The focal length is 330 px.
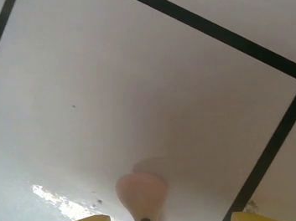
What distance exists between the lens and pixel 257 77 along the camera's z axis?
0.098 metres

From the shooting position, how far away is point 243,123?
3.95 inches

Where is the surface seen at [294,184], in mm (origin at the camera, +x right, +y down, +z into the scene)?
(45, 23, 99)

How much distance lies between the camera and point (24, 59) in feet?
0.382

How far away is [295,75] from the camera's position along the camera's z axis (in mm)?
95

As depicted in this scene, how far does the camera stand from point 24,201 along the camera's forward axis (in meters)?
0.123

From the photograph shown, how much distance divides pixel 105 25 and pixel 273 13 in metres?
0.052

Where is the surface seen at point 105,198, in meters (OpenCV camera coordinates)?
(-0.014, 0.030, 0.115)

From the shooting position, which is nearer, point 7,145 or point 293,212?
point 293,212

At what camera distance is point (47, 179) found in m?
0.120

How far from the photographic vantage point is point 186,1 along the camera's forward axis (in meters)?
0.100

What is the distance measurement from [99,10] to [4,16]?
0.035 m

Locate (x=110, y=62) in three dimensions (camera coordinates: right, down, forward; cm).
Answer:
(-1.2, -1.6, 10.9)

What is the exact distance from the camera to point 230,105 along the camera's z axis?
10.1 centimetres

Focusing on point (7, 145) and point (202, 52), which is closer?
point (202, 52)

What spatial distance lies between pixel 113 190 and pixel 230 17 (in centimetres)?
6.8

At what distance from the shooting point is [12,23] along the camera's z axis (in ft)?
0.381

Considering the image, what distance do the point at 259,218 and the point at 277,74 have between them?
0.042 metres

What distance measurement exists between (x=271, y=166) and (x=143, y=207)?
0.042 m

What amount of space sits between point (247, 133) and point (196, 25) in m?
0.037
